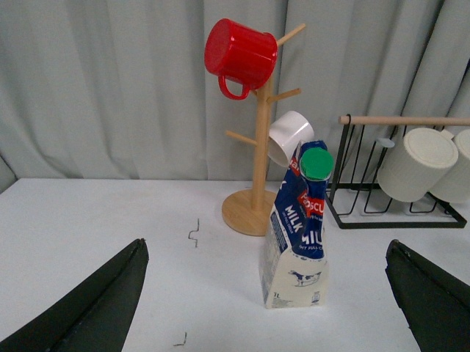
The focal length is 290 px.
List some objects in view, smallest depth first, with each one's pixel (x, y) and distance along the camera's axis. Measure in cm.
1. milk carton: [294, 265]; 32.2 cm
2. red mug: [235, 51]; 34.6 cm
3. white mug: [424, 155]; 41.2 cm
4. white mug: [454, 187]; 45.4 cm
5. white mug: [286, 133]; 46.2 cm
6. wooden mug tree: [247, 212]; 51.7 cm
7. black dish rack: [355, 199]; 55.0 cm

